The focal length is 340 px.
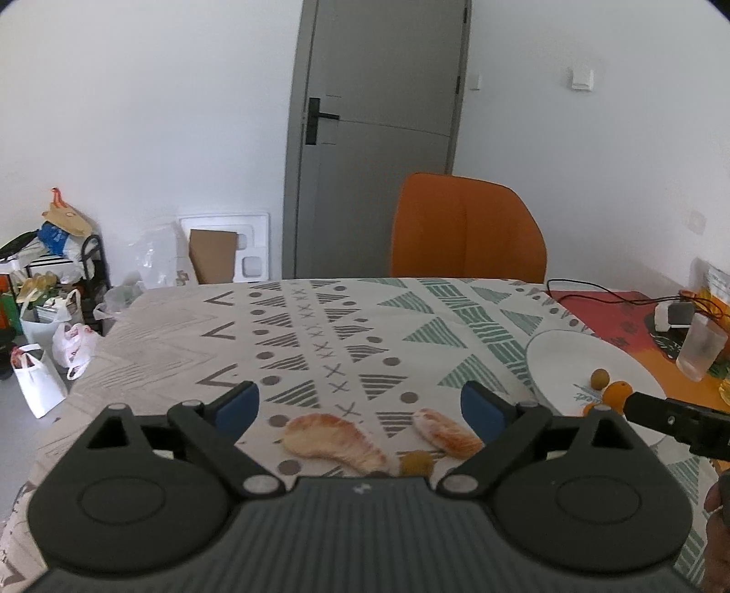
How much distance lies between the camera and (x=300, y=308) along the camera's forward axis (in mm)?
448

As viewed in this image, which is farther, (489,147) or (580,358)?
(489,147)

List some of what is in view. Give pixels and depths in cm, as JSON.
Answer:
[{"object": "grey door", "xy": [374, 137], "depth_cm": 155.0}, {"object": "small brown fruit", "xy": [415, 463], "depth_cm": 23.1}, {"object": "white plate", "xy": [561, 361], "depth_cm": 36.9}, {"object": "orange chair", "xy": [468, 228], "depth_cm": 85.9}]

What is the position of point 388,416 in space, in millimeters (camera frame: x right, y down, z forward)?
(24, 101, 298)

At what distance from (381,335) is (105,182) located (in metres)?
1.697

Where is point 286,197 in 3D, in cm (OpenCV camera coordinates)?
(-37.1, -52.4, 157.9)

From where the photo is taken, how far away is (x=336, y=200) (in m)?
1.655

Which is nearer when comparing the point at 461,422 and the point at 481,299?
the point at 461,422

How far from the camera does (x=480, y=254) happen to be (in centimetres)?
87.4

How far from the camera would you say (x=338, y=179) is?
1.605m

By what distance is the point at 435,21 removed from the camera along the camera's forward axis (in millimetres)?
1294

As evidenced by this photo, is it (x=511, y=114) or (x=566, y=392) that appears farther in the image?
(x=511, y=114)

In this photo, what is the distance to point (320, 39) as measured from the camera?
4.049ft

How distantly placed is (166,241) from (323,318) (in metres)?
1.284

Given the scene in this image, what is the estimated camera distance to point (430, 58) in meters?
1.398

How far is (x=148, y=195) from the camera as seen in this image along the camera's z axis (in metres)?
1.373

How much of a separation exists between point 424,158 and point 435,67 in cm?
52.5

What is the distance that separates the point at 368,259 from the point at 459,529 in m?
1.820
